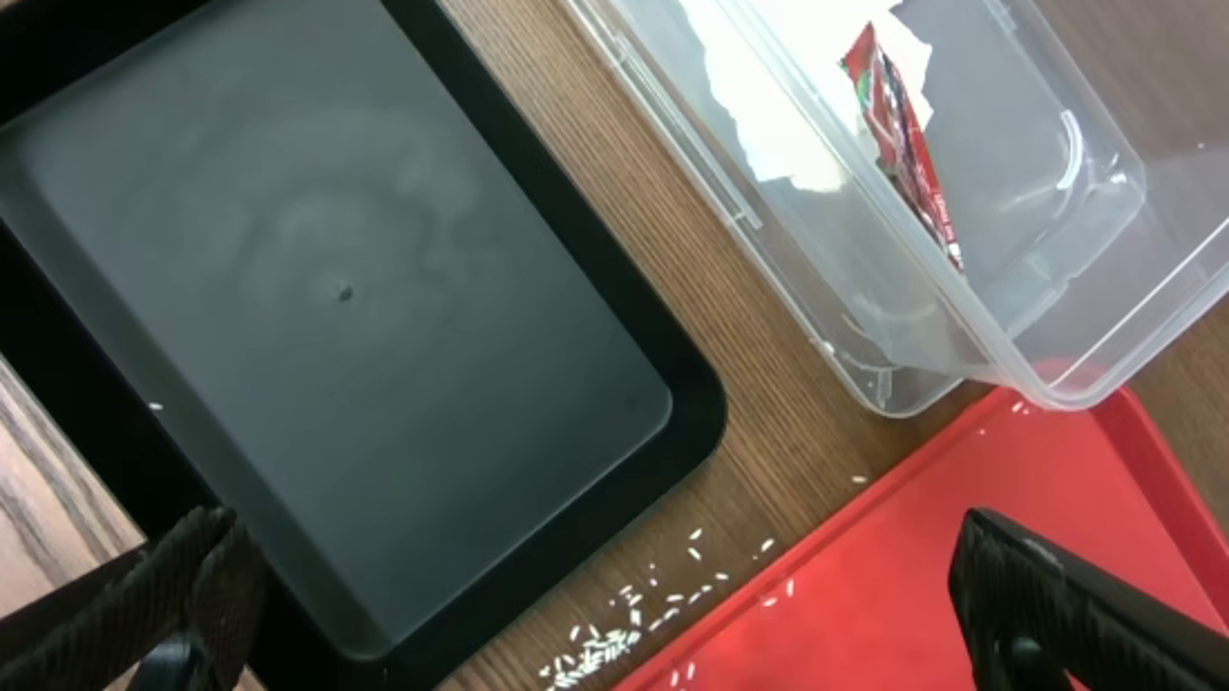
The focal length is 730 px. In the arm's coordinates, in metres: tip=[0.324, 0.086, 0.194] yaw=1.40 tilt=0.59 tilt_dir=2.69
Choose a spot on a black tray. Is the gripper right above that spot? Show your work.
Black tray: at (244, 213)
Where the gripper would land: (512, 426)
Gap right in the image ~ -0.107 m
Gap up in the image ~ 0.084 m
Image right, in the arm's axes = (cos(yaw), sin(yaw)) = (cos(1.40), sin(1.40)) = (0.170, 0.985)
Image up, in the arm's axes = (-sin(yaw), cos(yaw)) = (-0.985, 0.170)
Move = gap right * image right + gap up * image up = -0.107 * (0.170, 0.985) + 0.084 * (-0.985, 0.170) = (-0.101, -0.091) m
Goal = tip + move = (0.324, 0.086) + (-0.101, -0.091) = (0.223, -0.005) m
Length of the move = sqrt((-0.101)**2 + (-0.091)**2) = 0.136 m
Lined up (within 0.02 m)? 0.136 >= 0.02, so no
